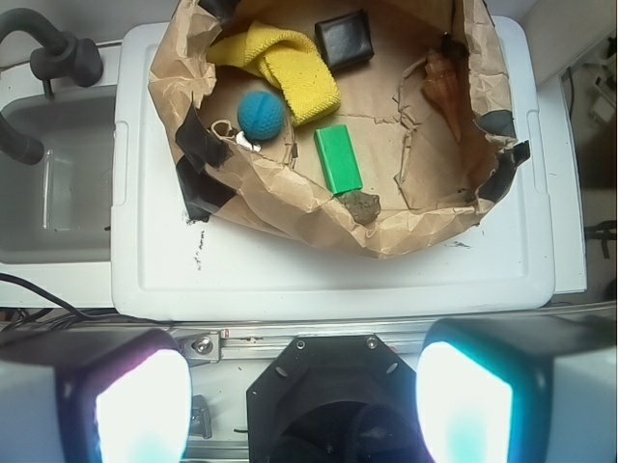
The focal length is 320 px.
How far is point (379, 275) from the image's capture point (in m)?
0.281

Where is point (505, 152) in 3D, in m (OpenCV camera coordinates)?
(0.125, -0.049, 0.181)

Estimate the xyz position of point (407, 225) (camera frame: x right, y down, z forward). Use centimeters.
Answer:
(7.0, -0.7, 19.3)

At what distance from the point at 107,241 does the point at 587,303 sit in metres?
0.456

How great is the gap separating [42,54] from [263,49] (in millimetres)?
202

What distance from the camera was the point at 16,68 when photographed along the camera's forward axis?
0.318m

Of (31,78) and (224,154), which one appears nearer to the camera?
(224,154)

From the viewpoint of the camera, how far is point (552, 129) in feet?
0.941

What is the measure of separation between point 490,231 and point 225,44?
0.941ft

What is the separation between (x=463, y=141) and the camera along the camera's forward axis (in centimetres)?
28.7

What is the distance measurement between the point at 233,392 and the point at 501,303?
252 mm

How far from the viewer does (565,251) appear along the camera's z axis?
277 mm

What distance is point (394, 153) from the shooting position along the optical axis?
0.296 meters

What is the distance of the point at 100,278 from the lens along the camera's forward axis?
0.959 ft

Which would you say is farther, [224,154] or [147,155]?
[147,155]

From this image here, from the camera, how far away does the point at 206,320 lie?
0.284 meters

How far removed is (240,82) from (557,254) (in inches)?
13.29

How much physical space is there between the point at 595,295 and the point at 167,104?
398 mm

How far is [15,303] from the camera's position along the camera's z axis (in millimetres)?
292

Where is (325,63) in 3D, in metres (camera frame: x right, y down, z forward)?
(0.029, -0.156, 0.282)
